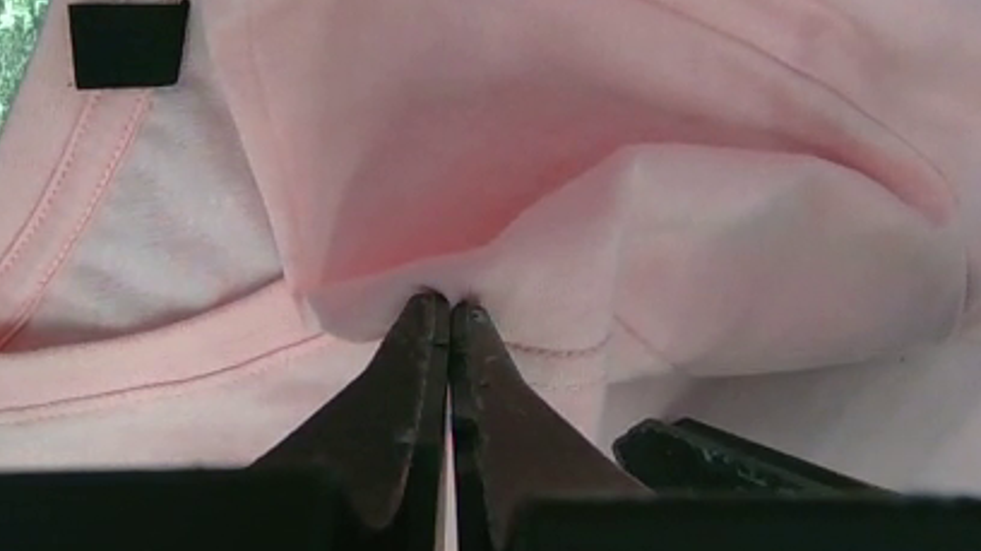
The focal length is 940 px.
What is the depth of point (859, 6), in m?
0.200
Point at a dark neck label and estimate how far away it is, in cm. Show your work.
Pixel: (128, 44)
Endpoints: (74, 47), (184, 44)
Size in pixels = sqrt((184 - 74)^2 + (47 - 44)^2) = 110 px
Real size: about 2.0 cm
Depth = focal length * real size / size in pixels = 940 * 2.0 / 110 = 17.1 cm
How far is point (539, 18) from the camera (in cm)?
18.9
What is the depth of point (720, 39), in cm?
19.7
